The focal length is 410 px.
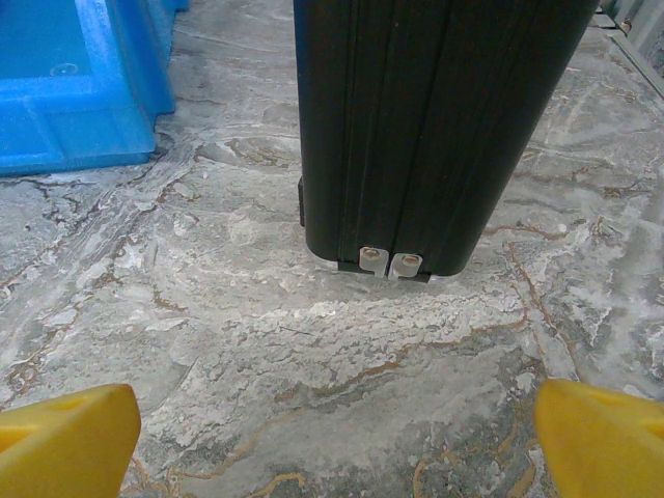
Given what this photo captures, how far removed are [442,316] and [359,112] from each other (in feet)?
0.325

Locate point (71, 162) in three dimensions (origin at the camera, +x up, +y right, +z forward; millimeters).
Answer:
(44, -132, 202)

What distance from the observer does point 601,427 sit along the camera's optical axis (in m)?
0.072

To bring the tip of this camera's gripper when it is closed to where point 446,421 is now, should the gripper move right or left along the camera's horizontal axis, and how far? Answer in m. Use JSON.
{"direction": "right", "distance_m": 0.039}

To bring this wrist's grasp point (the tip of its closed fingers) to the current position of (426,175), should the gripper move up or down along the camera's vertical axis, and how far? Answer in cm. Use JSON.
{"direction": "up", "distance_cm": 5.6}

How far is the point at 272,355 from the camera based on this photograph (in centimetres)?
15.7

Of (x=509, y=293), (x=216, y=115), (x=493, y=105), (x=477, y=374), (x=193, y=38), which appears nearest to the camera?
(x=493, y=105)

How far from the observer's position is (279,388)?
150 millimetres

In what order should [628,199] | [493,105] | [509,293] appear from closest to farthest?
[493,105], [509,293], [628,199]

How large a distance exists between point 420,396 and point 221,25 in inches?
11.98

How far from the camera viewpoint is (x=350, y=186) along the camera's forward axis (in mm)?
126

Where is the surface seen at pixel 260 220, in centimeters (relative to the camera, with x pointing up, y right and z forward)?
(1.4, -3.5, 19.7)

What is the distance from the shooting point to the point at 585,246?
0.631 ft

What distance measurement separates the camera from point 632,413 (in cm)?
7.2

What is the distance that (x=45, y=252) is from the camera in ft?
0.599

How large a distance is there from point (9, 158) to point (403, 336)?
19.6 centimetres

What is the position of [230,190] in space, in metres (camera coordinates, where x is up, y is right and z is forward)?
(0.030, -0.053, 0.208)

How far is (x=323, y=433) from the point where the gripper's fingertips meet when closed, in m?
0.056

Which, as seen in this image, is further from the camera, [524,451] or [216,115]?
[216,115]

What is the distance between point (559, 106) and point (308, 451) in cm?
25.6

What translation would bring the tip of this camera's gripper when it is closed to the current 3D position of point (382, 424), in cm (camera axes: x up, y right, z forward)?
(-2.7, 1.6, 4.9)

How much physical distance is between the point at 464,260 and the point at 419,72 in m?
0.080

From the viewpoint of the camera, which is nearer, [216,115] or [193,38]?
[216,115]

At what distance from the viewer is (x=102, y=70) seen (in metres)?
0.170

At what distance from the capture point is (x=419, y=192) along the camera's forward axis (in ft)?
0.399

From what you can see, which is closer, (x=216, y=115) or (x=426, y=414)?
(x=426, y=414)

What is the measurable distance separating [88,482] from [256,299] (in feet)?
0.322
